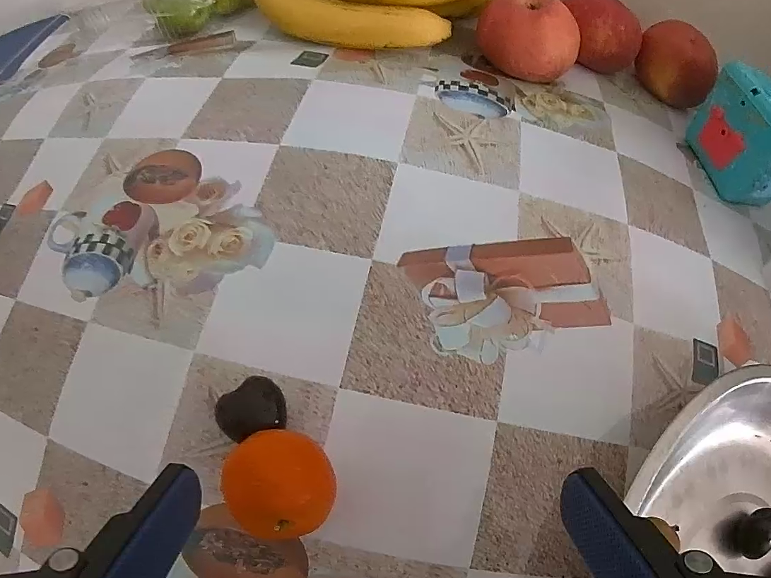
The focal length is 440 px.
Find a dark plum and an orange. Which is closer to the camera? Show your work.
Dark plum: pixel (251, 408), depth ~ 15.2 cm
Orange: pixel (278, 484), depth ~ 12.9 cm
Depths: 12.9 < 15.2
Answer: orange
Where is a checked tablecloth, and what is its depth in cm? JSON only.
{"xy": [441, 182], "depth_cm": 21.3}
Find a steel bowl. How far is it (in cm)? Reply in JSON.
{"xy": [724, 444], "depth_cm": 16.4}
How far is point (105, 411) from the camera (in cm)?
16.8
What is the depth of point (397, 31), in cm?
23.8
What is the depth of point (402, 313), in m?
0.188
